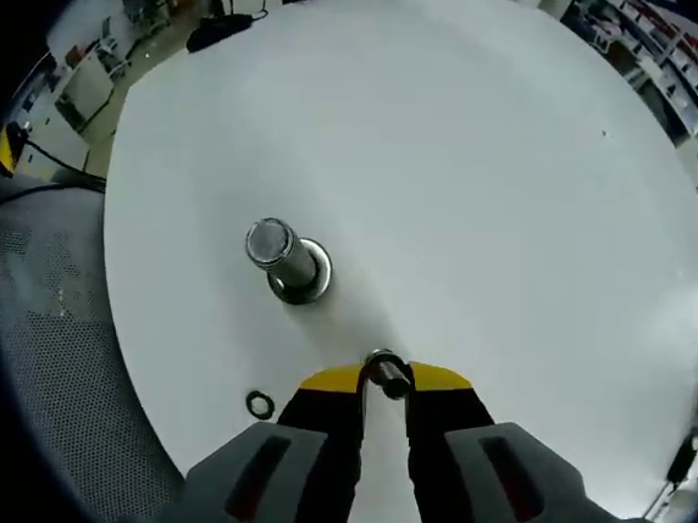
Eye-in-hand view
What distance separates the small metal washer at pixel (250, 407) from the camera?
~5.2 in

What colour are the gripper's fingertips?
Yellow and black

Give me the range from the camera to the stud at pixel (284, 257).
~3.5 in

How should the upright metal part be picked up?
Grip its shaft from the sides

Please tell me the depth of point (536, 146) as seen from the camera.
~6.9 in

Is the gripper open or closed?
The gripper is mostly closed, with a small metal part between its fingertips.

